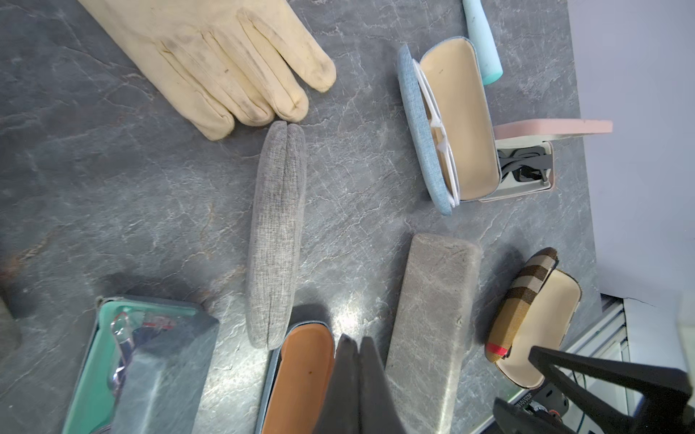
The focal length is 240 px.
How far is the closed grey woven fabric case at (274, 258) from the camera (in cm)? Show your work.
Physical span: about 15.2 cm
Opposite edges: (266, 349), (287, 123)
Span in the image = sqrt((287 - 266)^2 + (349 - 123)^2) = 227 px
Depth = focal length * physical span / span in the image = 240 * 15.2 / 227 = 16.1 cm
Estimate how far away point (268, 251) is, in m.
0.164
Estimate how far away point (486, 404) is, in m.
0.332
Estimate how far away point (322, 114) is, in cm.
23.7
